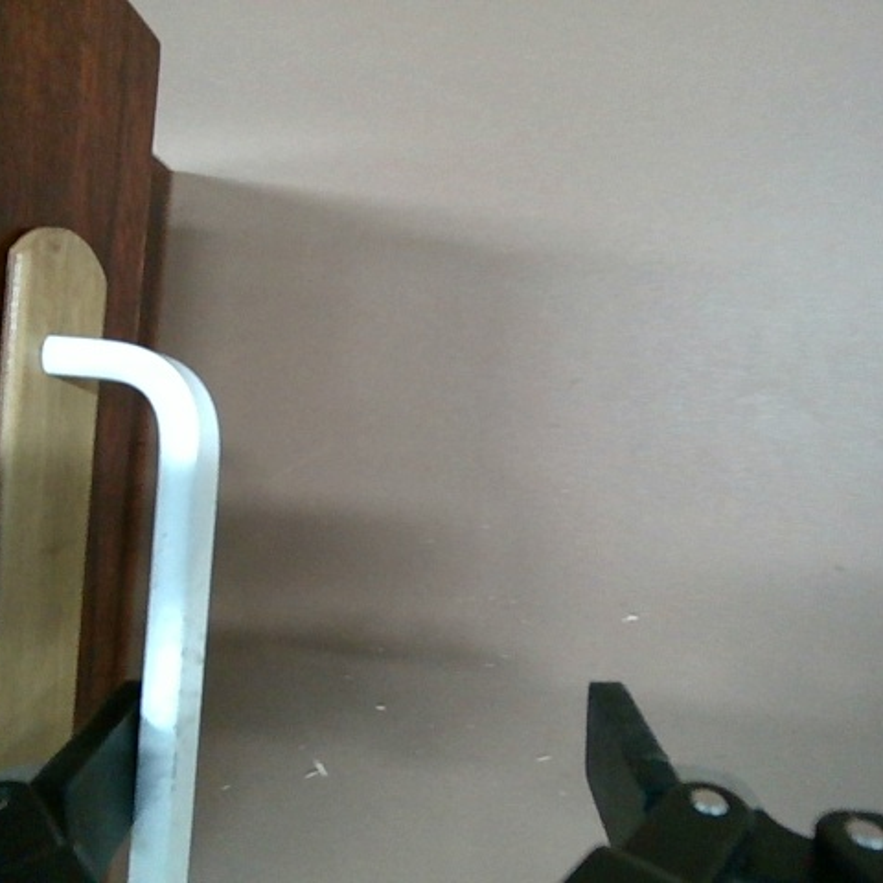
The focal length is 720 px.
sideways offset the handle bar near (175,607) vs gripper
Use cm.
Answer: left by 3.6
